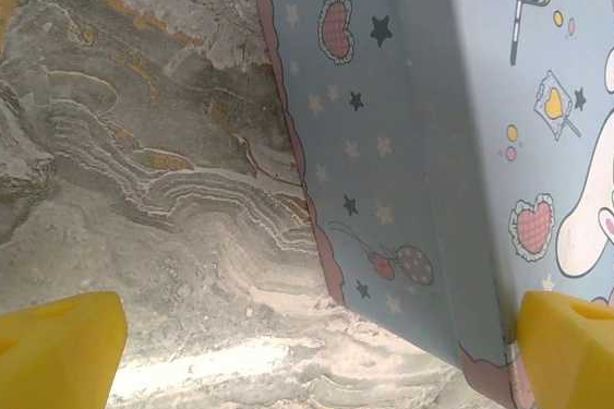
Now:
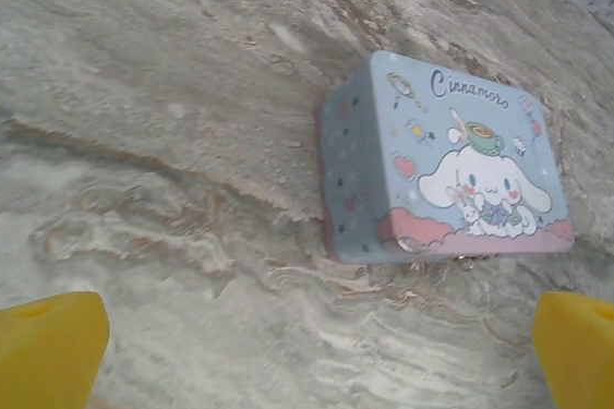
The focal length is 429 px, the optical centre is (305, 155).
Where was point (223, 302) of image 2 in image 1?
[20, 252]
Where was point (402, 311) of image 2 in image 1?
hidden
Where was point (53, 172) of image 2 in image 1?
out of view
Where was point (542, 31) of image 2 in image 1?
out of view
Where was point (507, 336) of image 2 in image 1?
hidden
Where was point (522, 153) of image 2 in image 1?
out of view
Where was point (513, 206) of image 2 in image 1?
out of view
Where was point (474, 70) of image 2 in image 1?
out of view
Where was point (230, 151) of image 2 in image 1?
out of view
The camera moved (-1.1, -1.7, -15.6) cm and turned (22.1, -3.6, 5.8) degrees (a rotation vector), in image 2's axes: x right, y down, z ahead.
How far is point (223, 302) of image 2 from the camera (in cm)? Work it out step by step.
In image 1: (20, 252)
Lens distortion: small
Without the rotation = (20, 252) rotated by (-22.1, 3.6, -5.8) degrees = (28, 479)
Disparity in x = 28 - 223 = -195 px
Pixels from centre = 28 - 305 = -277 px
Depth = (focal length · move right - pixels from centre · move ahead) / disparity = (429 · (-1.1) - (-277) · (-15.6)) / (-195) = (-471.9 - 4321.2) / (-195) = -4793.1 / (-195) = 24.6 cm
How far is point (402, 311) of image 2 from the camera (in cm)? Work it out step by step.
In image 1: hidden, so can't triangulate
Depth ≈ 30.8 cm
